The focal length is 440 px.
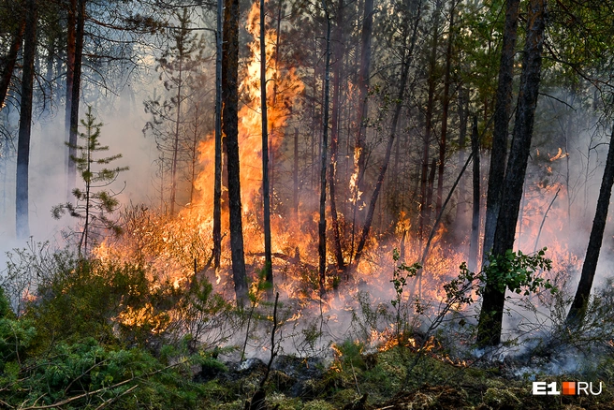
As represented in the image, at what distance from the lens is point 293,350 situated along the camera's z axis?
25.8 ft

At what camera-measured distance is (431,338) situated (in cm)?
768

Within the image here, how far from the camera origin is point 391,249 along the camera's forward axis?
1548cm

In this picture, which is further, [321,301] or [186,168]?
[186,168]

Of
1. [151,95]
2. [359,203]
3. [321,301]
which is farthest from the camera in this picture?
[151,95]

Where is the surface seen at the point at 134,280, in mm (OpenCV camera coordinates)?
(-2847, 1242, 7285)

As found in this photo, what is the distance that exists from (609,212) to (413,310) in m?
20.7

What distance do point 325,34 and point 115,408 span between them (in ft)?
65.3

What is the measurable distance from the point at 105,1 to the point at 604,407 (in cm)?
1717

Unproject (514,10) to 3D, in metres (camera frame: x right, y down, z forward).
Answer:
(3.99, -3.74, 8.52)

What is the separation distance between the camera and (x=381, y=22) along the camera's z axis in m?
24.5

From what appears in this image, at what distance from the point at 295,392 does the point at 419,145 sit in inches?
1223

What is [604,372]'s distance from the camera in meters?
6.06

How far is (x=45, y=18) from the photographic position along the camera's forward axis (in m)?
13.2

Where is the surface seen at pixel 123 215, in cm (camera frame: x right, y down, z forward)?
(-625, 37, 1502)

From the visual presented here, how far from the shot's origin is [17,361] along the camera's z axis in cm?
361

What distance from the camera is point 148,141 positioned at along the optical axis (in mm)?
44500

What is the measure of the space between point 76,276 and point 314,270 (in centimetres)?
694

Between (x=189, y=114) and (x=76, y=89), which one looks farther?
(x=189, y=114)

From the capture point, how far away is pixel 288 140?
122ft

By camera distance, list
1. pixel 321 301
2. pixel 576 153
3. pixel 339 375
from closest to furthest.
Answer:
pixel 339 375 < pixel 321 301 < pixel 576 153

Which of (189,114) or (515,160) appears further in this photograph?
(189,114)

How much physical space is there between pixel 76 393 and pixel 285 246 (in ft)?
40.2
